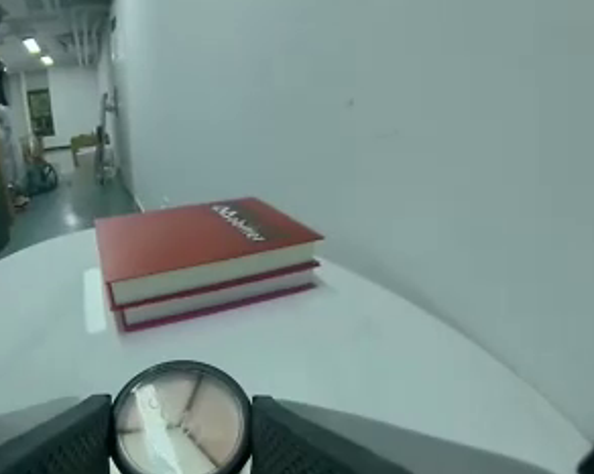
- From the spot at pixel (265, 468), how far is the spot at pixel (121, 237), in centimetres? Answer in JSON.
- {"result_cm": 31.5}
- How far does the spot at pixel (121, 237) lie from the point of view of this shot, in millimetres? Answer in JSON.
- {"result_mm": 322}
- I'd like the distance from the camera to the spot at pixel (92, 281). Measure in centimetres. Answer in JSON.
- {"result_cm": 33.4}
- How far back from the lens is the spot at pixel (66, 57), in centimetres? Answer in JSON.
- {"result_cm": 286.8}
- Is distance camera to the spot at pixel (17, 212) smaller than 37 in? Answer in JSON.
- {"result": false}
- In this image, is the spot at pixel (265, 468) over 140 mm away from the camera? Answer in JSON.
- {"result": false}
